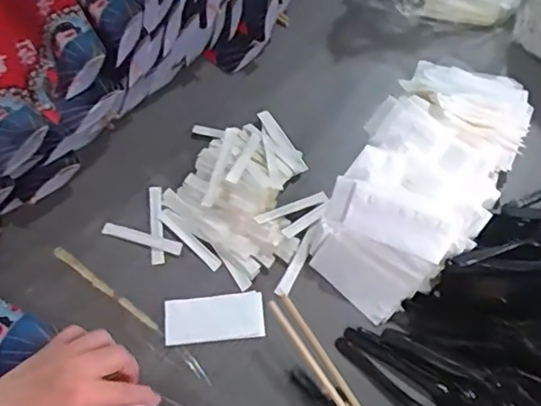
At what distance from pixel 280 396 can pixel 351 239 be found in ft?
0.53

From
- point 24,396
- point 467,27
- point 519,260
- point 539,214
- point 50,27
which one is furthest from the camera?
point 467,27

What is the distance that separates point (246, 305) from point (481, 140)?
0.29m

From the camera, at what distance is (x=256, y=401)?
0.52m

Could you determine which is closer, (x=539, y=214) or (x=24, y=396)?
(x=24, y=396)

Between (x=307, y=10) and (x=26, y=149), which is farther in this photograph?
(x=307, y=10)

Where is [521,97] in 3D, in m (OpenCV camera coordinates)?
(0.292, -0.123, 0.651)

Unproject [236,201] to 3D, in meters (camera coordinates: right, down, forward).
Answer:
(-0.036, -0.001, 0.598)

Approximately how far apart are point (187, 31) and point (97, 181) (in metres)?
0.21

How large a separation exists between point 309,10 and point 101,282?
452 mm

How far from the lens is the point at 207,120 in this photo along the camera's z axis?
676 mm

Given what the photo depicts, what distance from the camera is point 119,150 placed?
66.3 cm

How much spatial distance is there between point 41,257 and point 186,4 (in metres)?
0.33

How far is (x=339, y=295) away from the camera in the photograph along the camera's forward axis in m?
0.56

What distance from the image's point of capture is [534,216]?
577mm

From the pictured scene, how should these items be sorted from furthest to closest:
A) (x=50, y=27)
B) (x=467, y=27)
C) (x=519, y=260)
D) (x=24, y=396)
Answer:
1. (x=467, y=27)
2. (x=50, y=27)
3. (x=519, y=260)
4. (x=24, y=396)

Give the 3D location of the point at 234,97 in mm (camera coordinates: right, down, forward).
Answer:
(-45, -130, 693)

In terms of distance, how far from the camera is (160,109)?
693mm

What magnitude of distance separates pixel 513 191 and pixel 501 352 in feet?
0.64

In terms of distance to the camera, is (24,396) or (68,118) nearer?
(24,396)

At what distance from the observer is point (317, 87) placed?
2.276 feet

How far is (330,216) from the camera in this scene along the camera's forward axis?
54.7cm

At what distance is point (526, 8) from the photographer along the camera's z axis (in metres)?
0.68
